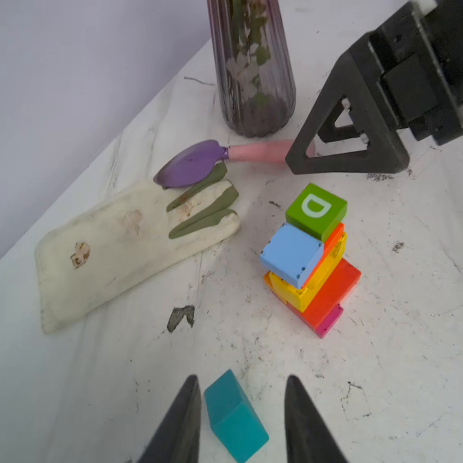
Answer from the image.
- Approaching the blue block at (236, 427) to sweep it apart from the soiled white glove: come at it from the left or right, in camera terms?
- Left.
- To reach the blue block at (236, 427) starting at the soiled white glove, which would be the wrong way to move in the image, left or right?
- Left.
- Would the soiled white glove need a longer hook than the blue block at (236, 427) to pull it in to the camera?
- Yes.
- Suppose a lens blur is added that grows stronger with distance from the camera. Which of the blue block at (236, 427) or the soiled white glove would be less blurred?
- The blue block.
